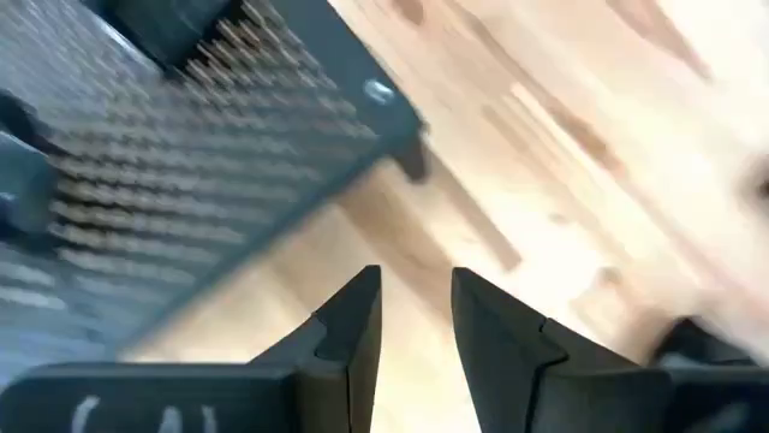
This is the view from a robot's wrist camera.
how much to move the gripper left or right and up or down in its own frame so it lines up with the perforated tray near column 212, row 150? left 9.9 centimetres; up 2.2 centimetres
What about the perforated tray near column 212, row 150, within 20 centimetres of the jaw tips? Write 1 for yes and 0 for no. 1
